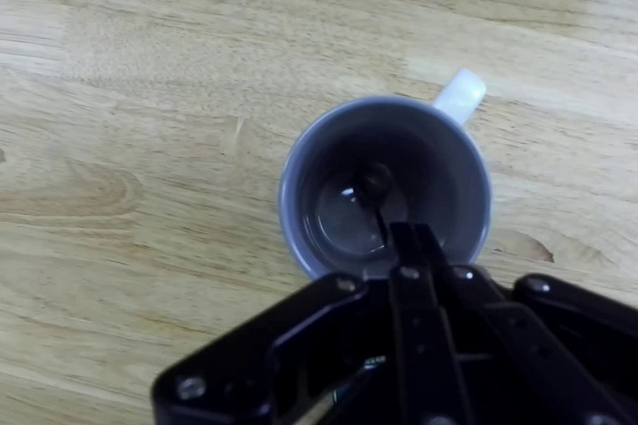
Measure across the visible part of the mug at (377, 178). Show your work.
Real size: about 8.1 cm
Opposite edges: (279, 192), (484, 164)
Apparent size = sqrt((484 - 279)^2 + (192 - 164)^2) = 207 px
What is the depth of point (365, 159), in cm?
28.9
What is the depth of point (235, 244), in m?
0.30
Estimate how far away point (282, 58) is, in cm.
31.1
